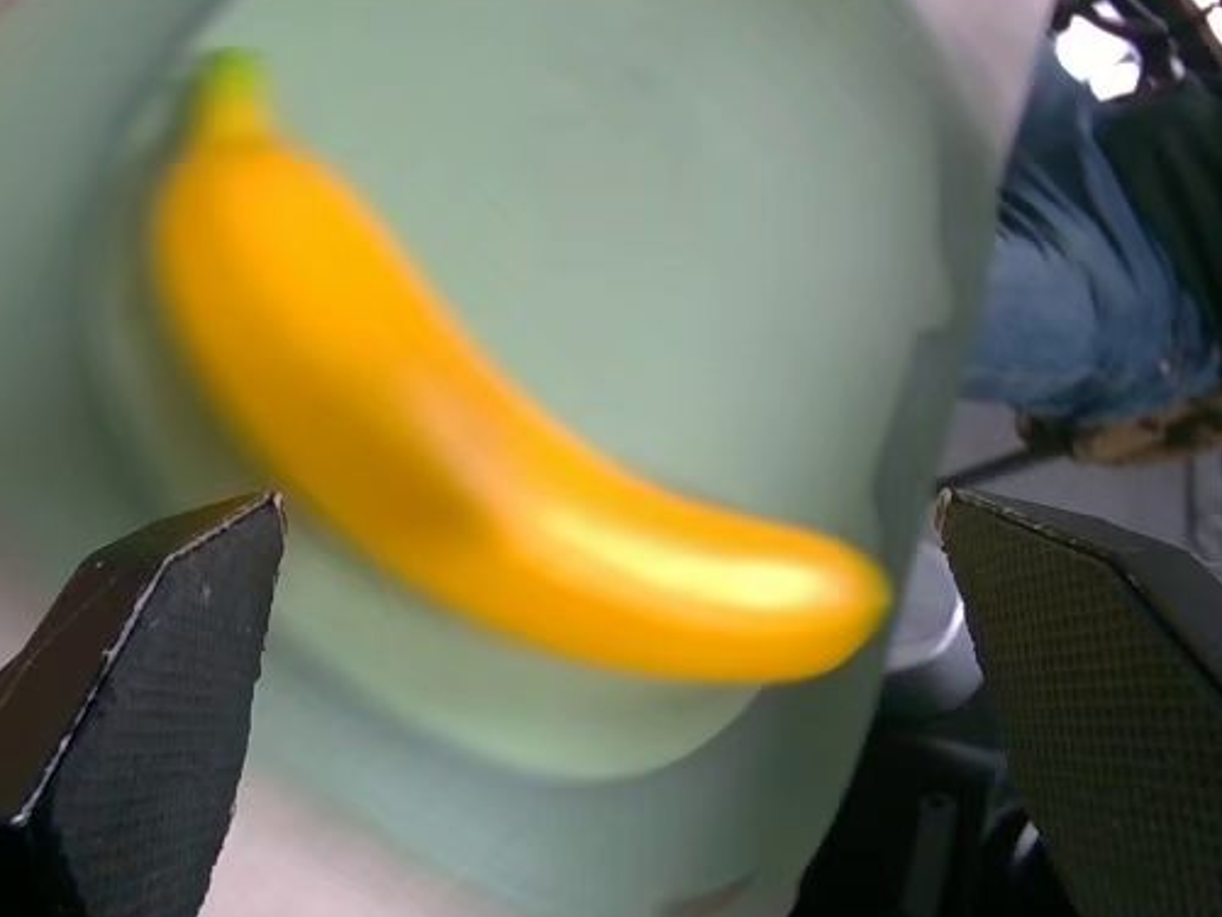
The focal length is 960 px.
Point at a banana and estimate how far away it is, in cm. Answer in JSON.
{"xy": [323, 352], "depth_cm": 14.2}
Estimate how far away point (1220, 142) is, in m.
0.856
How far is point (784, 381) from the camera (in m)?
0.238
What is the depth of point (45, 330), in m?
0.139
